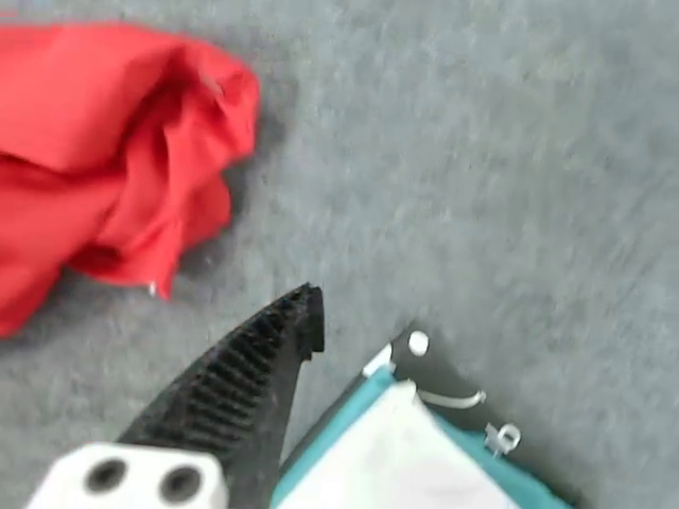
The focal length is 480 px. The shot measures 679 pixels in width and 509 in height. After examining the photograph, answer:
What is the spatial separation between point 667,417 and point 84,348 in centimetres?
37.0

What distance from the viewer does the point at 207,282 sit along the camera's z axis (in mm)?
273

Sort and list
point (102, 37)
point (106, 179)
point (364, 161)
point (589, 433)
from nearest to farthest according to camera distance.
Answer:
point (102, 37) < point (106, 179) < point (364, 161) < point (589, 433)

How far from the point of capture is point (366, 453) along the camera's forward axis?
25.3cm

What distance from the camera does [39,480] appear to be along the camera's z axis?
10.89 inches

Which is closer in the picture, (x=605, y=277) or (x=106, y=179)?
(x=106, y=179)

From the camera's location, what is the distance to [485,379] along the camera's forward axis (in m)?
0.30

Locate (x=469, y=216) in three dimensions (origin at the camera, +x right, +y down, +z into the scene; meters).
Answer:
(0.081, -0.018, 0.288)

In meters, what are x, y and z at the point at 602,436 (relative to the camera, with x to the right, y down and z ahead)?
(0.175, 0.124, 0.315)

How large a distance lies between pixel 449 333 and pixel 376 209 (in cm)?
8.9

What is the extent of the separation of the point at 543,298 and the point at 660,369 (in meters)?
0.10

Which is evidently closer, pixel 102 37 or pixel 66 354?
pixel 102 37

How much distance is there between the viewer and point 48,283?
252mm

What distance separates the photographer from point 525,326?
29.9cm

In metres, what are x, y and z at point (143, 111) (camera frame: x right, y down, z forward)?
(-0.097, -0.069, 0.246)

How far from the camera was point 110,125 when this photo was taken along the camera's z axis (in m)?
0.23

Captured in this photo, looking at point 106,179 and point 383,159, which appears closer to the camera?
point 106,179

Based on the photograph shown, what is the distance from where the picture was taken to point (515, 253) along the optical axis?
293 millimetres

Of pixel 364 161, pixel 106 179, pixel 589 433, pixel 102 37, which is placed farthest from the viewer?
pixel 589 433

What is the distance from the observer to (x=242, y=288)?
27.6cm

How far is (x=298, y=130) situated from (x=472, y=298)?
144 millimetres

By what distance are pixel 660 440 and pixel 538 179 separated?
198 mm

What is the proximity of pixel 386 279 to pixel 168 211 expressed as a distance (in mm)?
128
